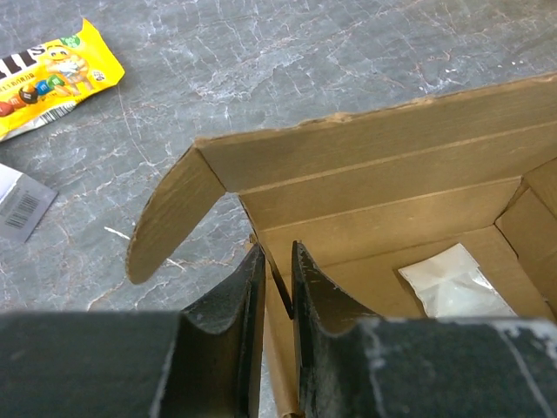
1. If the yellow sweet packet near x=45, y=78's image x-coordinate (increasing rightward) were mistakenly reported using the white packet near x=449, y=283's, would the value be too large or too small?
too large
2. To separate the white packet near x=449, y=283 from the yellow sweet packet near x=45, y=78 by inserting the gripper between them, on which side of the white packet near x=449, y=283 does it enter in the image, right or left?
left
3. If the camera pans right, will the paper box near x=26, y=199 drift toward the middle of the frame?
no
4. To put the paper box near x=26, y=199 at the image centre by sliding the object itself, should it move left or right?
right
